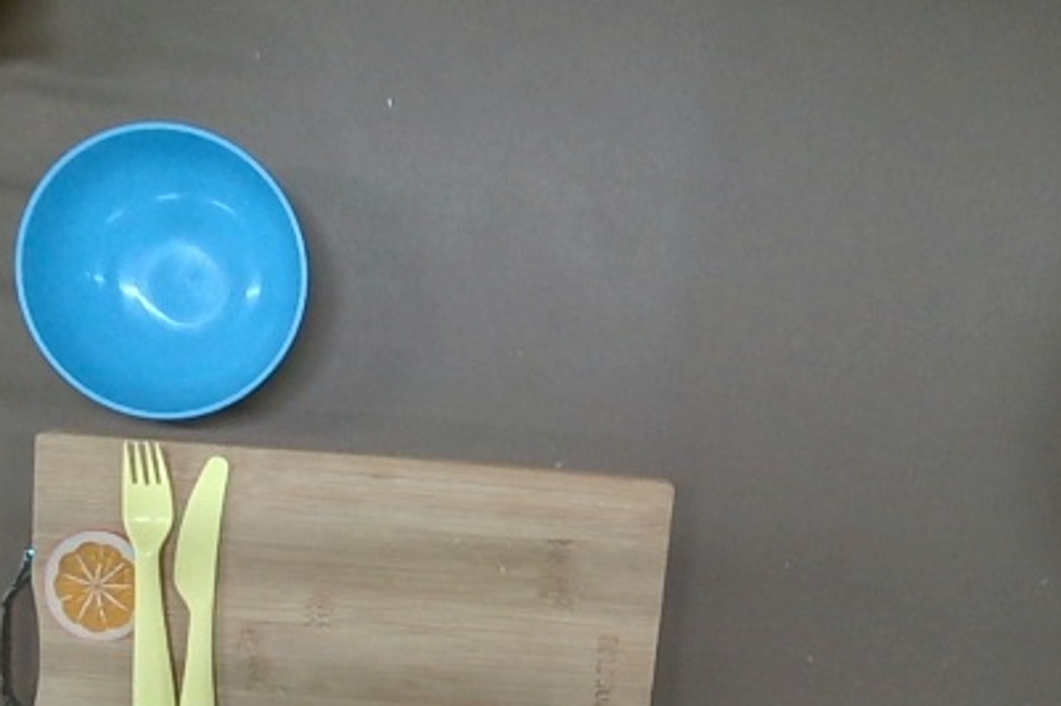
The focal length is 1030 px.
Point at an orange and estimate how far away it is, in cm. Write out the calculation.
Pixel: (91, 567)
Endpoints: (88, 532), (88, 638)
Apparent size = 638 − 532 = 106 px
True size ≈ 5.6 cm
Depth = focal length × true size / apparent size = 1030 × 5.6 / 106 = 54.4 cm
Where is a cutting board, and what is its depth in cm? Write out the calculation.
Pixel: (437, 627)
Endpoints: (42, 649), (648, 694)
Apparent size = √((648 − 42)² + (694 − 649)²) = 608 px
True size ≈ 32.2 cm
Depth = focal length × true size / apparent size = 1030 × 32.2 / 608 = 54.5 cm
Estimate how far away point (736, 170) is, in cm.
52.4
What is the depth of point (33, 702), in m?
0.553
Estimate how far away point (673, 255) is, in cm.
52.9
